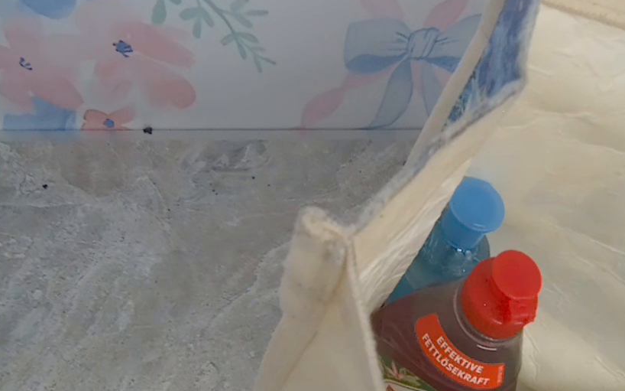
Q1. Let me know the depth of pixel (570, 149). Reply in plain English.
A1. Looking through the camera, pixel (570, 149) is about 23.9 centimeters away.

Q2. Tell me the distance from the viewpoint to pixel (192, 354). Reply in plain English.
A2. Pixel (192, 354) lies at roughly 36.2 centimeters from the camera.

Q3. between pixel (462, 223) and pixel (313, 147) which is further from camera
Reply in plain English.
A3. In terms of distance to the camera, between pixel (462, 223) and pixel (313, 147) the larger belongs to pixel (313, 147).

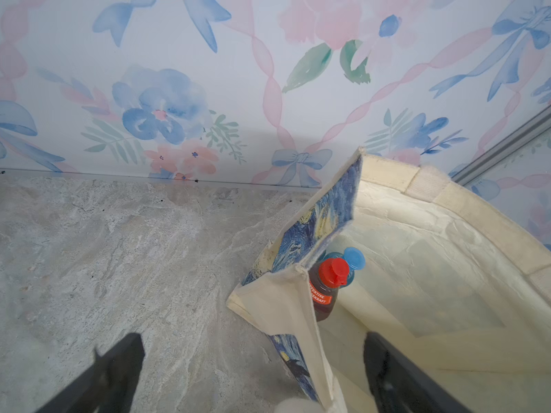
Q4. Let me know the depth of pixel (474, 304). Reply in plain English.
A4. Looking through the camera, pixel (474, 304) is about 33.2 centimeters away.

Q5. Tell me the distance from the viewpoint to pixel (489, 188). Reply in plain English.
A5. Pixel (489, 188) lies at roughly 68.5 centimeters from the camera.

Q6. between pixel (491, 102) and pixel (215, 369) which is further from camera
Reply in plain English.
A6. In terms of distance to the camera, between pixel (491, 102) and pixel (215, 369) the larger belongs to pixel (491, 102).

